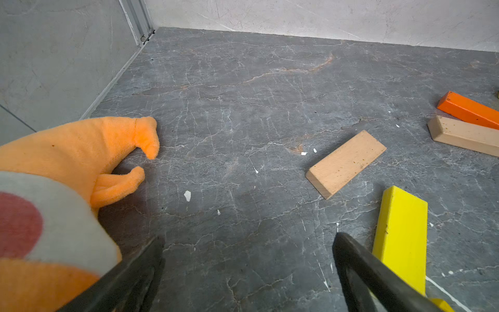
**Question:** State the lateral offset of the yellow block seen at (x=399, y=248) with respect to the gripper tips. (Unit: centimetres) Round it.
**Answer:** 11 centimetres right.

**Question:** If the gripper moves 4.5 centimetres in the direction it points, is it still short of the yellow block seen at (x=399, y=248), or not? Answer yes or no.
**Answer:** No.

